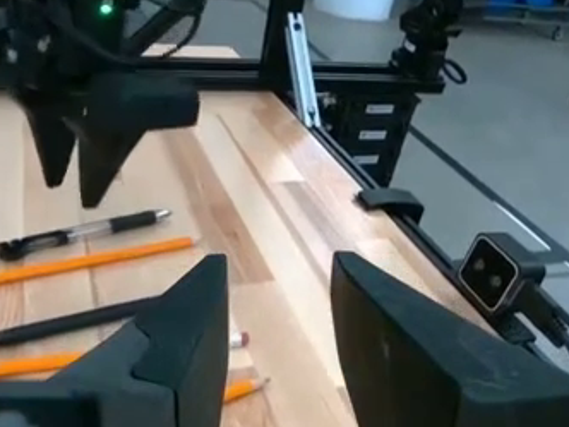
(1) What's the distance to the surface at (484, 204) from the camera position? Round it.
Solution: 233 cm
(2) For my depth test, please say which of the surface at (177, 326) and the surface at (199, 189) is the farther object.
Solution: the surface at (199, 189)
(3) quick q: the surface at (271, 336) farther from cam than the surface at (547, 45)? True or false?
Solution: false
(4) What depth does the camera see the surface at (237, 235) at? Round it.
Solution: 46 cm
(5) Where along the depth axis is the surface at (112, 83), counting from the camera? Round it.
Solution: 30 cm
